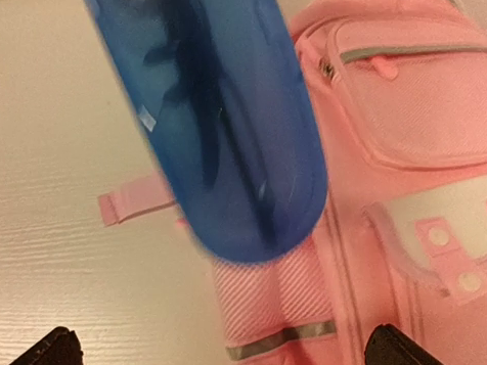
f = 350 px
Suppose the bag at <433, 242> gets flicked horizontally so it leaves the picture as soon as possible. Does it go right or left? Right.
Which sideways error, left or right from the camera's view, does the grey reflective strip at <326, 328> have when the gripper is the reference? Right.
A caption banner slides in from one edge of the photo. From which edge, top or bottom, must it come to cover the grey reflective strip before the pocket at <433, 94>? Bottom.
Pulling the grey reflective strip toward the side edge of the photo it's closest to: left or right? Right.
A caption banner slides in from one edge of the photo. From which edge, bottom or top, must it come to cover the grey reflective strip before the pocket? Bottom.
If the camera image were accidentally flipped horizontally once, which side of the gripper would the pocket be on, left or right? Left.
